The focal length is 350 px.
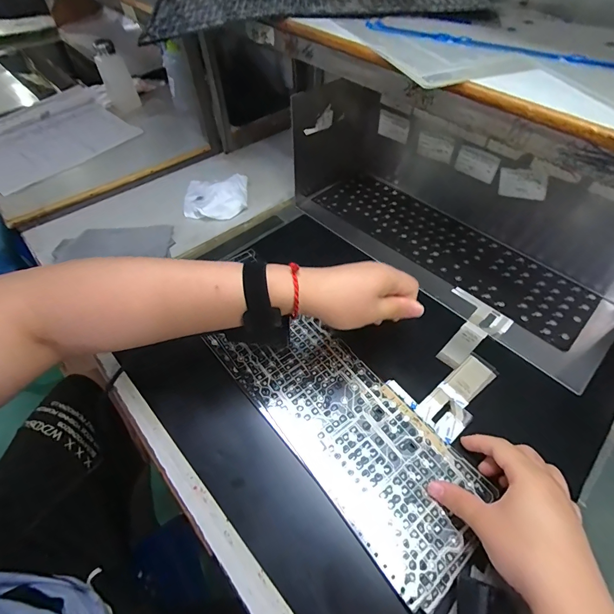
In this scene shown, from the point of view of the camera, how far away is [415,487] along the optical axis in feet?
1.076

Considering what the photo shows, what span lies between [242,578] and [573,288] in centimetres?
52.9

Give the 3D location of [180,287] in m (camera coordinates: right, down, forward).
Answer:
(-0.108, -0.016, 0.301)

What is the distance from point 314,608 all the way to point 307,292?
25.4 centimetres

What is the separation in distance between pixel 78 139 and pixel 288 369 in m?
0.665

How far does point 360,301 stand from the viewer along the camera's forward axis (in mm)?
325

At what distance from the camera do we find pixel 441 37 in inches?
14.46

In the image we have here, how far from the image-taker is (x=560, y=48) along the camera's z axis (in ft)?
1.137

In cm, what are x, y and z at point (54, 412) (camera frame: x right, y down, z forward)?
(-43.2, 18.1, 60.2)

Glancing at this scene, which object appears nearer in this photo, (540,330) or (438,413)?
(438,413)

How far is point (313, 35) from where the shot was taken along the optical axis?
15.74 inches

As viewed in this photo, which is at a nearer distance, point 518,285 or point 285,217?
point 518,285

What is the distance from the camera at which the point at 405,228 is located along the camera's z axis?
0.561 metres

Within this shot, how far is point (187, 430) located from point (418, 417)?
24.0cm

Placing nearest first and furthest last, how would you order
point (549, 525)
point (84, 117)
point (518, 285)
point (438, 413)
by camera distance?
point (549, 525), point (438, 413), point (518, 285), point (84, 117)

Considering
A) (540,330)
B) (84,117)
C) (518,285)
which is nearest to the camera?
(540,330)

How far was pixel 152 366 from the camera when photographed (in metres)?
0.401

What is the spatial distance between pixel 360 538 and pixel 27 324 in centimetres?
32.4

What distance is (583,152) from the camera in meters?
0.267

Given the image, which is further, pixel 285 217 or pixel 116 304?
pixel 285 217

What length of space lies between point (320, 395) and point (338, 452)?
61 mm

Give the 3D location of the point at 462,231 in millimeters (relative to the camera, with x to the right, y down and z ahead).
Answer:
(247, -120, 559)

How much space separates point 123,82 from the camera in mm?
800
